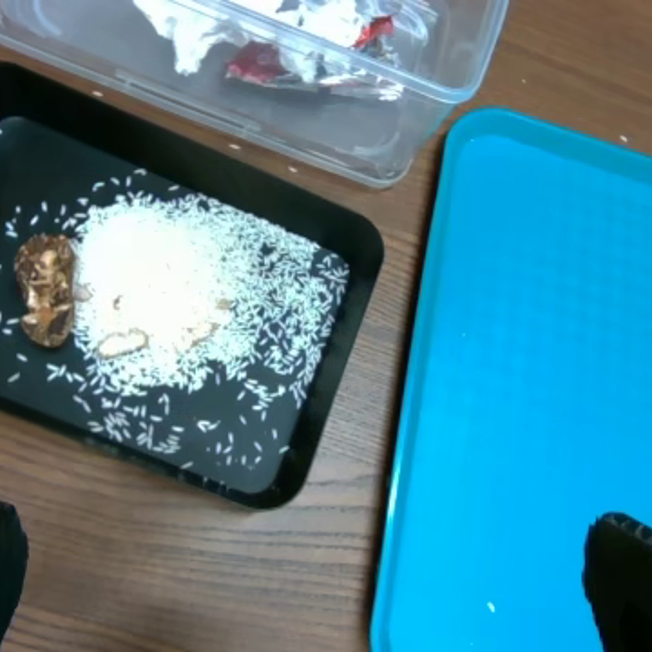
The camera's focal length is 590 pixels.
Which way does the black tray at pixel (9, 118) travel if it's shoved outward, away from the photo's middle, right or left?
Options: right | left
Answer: left
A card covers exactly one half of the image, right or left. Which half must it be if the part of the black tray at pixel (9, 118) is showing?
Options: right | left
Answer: right
